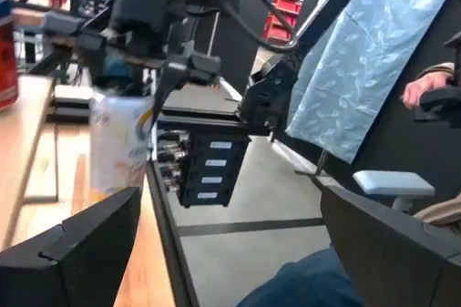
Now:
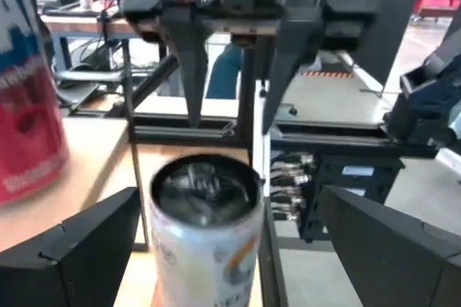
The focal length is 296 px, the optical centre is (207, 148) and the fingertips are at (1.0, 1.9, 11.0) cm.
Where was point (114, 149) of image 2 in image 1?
[45, 100]
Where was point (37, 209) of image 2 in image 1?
[1, 125]
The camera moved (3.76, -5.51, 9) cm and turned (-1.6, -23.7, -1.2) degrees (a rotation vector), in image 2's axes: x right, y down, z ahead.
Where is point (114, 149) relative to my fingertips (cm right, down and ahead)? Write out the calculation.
In image 1: (45, 100)
Lens distortion: small
Without the rotation = (45, 100) rotated by (1.6, 23.7, 1.2) degrees = (182, 96)
Shift in x = 182 - 114 = 68 px
Pixels from centre = 182 - 207 = -25 px
Depth = (focal length * move right - pixels from centre * move ahead) / shift = (296 * 3.76 - (-25) * 9) / 68 = (1112.96 - (-225)) / 68 = 1337.96 / 68 = 19.7 cm
Right of the camera = (x - centre x) * depth / focal length = (114 - 207) * 19.7 / 296 = -6.2 cm
Down from the camera = (y - centre y) * depth / focal length = (149 - 148) * 19.7 / 296 = 0.1 cm
From the fingertips = (right, down, depth) - fingertips = (-6.2, 0.1, 19.7) - (1.0, 1.9, 11.0) = (-7.2, -1.8, 8.7) cm
Between the fingers? no
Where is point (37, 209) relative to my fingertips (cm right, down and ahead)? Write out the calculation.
In image 1: (1, 125)
Lens distortion: small
Without the rotation = (1, 125) rotated by (1.6, 23.7, 1.2) degrees = (149, 119)
Shift in x = 149 - 37 = 112 px
Pixels from centre = 149 - 207 = -58 px
Depth = (focal length * move right - pixels from centre * move ahead) / shift = (296 * 3.76 - (-58) * 9) / 112 = (1112.96 - (-522)) / 112 = 1634.96 / 112 = 14.6 cm
Right of the camera = (x - centre x) * depth / focal length = (37 - 207) * 14.6 / 296 = -8.4 cm
Down from the camera = (y - centre y) * depth / focal length = (209 - 148) * 14.6 / 296 = 3.0 cm
From the fingertips = (right, down, depth) - fingertips = (-8.4, 3.0, 14.6) - (1.0, 1.9, 11.0) = (-9.4, 1.1, 3.6) cm
Between the fingers? no
